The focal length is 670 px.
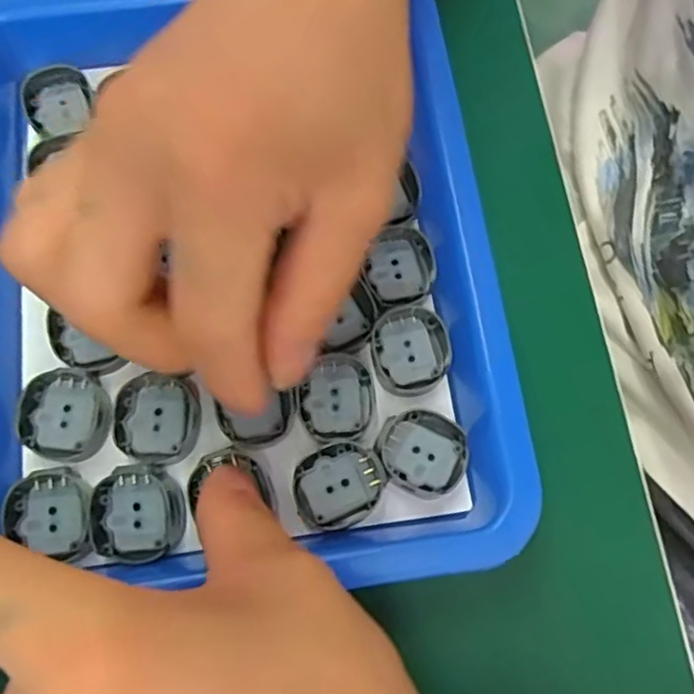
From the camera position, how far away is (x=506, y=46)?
10.79 inches

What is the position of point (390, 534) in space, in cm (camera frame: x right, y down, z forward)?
(1.4, 5.9, 21.0)

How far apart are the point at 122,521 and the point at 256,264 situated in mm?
101

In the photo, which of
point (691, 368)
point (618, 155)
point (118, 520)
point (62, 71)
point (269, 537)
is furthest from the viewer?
point (618, 155)

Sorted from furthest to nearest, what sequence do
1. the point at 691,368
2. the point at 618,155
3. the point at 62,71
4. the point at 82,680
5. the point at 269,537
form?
the point at 618,155, the point at 691,368, the point at 62,71, the point at 269,537, the point at 82,680

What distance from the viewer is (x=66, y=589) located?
136 mm

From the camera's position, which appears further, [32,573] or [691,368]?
[691,368]

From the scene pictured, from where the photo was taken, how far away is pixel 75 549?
202 mm

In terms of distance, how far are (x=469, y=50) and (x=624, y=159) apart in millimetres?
103

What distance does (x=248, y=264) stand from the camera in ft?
0.49

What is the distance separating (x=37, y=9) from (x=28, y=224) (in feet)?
0.42

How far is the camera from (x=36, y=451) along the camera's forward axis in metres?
0.21

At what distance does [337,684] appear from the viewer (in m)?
0.13

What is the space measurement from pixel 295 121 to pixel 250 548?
10.0 cm

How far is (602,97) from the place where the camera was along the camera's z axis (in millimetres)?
334

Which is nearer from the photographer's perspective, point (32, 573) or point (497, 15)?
point (32, 573)

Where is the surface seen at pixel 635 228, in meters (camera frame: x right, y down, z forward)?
(0.130, -0.053, 0.301)

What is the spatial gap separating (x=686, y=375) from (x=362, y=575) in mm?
168

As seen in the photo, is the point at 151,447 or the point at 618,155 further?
the point at 618,155

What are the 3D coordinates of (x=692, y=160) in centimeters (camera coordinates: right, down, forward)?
(14.7, -7.9, 28.4)

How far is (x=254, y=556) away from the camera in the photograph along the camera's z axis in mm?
159

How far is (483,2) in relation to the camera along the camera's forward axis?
0.27 m

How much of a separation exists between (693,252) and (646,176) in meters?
0.05
